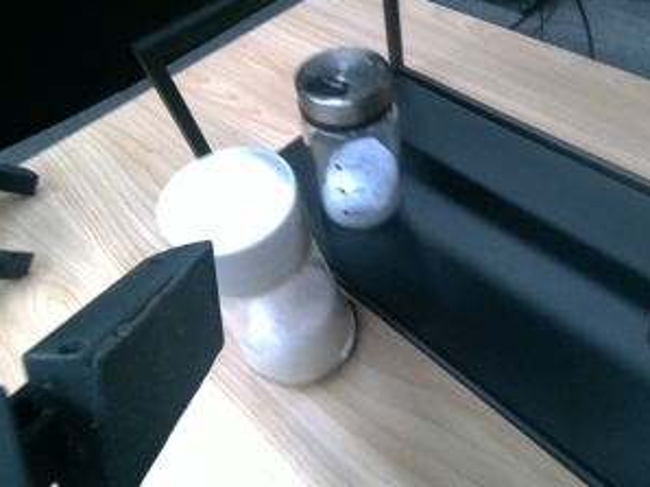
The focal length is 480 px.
To drag a cursor across this photo from the metal shaker lid to the white-lidded jar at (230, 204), which way would you move the mouse, left or right? Left.
Held up as a printed transparency and seen from its printed side, which side of the white-lidded jar would the metal shaker lid be on, left or right? Right.
